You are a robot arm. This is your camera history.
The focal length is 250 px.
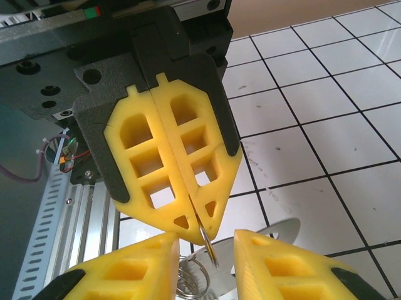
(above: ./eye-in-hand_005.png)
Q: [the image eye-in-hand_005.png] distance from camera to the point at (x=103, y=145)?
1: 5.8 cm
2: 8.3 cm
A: 2
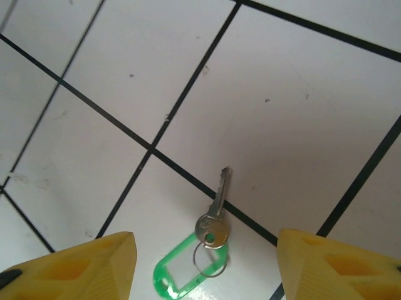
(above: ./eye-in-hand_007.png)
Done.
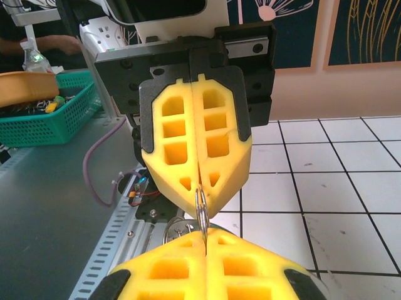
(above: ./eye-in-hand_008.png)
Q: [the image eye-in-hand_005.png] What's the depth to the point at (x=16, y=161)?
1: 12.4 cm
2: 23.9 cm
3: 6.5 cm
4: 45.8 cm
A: 4
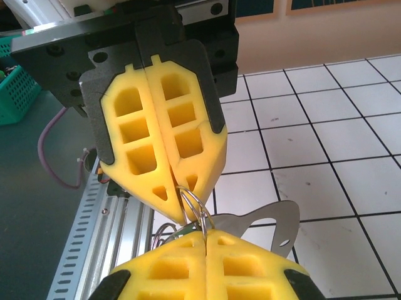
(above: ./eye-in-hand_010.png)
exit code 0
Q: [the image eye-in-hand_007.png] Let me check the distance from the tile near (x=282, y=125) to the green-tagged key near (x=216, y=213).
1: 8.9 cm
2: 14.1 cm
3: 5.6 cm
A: 3
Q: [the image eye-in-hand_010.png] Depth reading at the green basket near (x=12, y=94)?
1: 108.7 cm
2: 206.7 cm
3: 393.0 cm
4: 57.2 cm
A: 4
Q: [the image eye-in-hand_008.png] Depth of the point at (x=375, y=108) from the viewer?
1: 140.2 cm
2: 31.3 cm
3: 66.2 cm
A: 3
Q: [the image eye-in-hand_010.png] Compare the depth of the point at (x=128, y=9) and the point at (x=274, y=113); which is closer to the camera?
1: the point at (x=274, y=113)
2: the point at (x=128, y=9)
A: 2
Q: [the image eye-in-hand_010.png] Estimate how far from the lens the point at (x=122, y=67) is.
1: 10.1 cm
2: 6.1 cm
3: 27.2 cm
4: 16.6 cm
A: 1
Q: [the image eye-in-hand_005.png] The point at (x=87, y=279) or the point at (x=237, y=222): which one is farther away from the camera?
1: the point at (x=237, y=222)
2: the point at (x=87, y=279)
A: 1
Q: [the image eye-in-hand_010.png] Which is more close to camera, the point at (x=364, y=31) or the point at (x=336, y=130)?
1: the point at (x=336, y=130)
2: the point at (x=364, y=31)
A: 1
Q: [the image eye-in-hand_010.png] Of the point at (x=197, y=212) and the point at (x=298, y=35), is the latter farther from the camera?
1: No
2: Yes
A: 2
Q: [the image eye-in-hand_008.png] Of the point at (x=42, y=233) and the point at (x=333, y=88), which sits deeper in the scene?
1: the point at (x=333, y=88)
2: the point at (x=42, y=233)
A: 1
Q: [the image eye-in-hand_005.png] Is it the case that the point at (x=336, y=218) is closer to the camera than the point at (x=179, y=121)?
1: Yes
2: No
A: 2
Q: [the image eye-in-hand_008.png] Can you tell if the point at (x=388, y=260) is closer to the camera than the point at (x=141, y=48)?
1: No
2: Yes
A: 1
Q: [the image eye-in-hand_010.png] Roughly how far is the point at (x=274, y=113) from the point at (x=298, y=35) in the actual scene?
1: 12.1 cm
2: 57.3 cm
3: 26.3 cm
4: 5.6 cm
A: 3
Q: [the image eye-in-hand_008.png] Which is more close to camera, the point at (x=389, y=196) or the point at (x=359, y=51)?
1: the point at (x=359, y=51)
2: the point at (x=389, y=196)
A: 2
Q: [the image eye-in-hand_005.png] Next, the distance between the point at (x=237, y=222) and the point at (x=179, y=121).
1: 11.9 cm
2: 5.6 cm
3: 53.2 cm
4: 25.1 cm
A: 4
